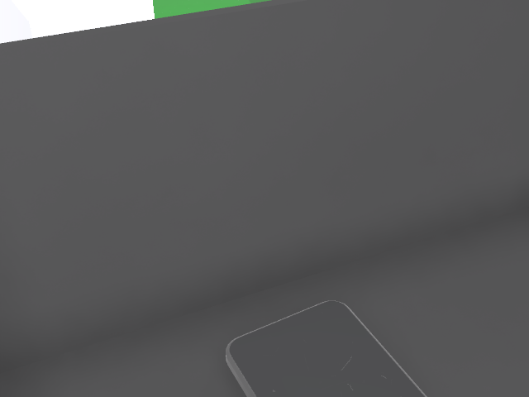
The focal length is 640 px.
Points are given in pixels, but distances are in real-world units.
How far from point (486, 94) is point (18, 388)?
291 mm

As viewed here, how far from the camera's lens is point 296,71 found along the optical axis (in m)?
0.294

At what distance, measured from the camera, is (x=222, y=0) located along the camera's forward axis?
10.086 feet

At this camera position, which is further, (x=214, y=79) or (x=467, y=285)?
(x=467, y=285)

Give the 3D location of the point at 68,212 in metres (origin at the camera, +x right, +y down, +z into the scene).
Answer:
(-0.088, 0.006, 0.286)

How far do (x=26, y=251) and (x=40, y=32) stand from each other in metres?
1.285

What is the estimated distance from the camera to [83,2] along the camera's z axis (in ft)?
4.499

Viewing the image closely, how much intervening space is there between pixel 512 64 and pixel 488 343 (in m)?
0.151

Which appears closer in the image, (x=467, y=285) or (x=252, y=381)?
(x=252, y=381)

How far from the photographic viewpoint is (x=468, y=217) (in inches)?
16.10

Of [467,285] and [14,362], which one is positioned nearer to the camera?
[14,362]

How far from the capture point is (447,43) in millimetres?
321

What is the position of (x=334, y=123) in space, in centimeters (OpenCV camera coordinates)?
(3.5, -3.8, 32.0)

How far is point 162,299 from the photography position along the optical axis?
340 mm

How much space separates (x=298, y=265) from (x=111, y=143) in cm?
14.2

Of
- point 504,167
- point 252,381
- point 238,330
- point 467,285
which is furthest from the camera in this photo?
point 504,167

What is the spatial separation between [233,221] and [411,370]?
11.8 cm

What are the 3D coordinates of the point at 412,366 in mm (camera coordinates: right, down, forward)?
(75, 86, 324)

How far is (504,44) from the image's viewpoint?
1.107 ft

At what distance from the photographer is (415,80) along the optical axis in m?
0.326

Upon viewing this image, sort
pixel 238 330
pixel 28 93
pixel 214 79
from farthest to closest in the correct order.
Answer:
pixel 238 330, pixel 214 79, pixel 28 93

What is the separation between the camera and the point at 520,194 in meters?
0.418

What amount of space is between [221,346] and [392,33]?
181 mm
